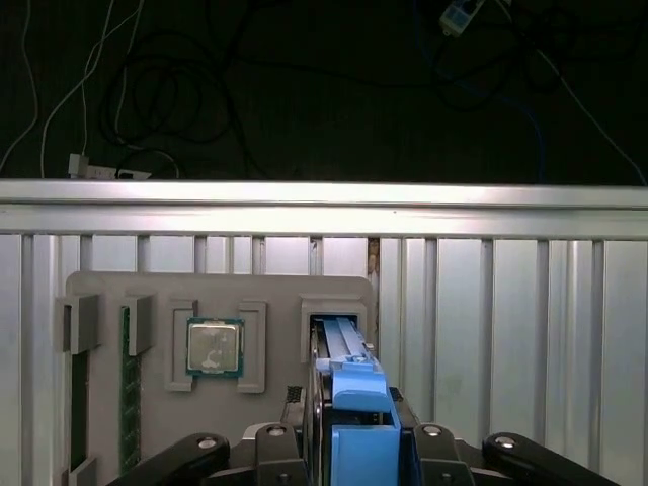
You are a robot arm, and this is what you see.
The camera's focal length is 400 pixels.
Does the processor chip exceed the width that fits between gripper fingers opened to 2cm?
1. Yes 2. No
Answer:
1
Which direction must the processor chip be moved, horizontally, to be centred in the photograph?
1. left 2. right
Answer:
2
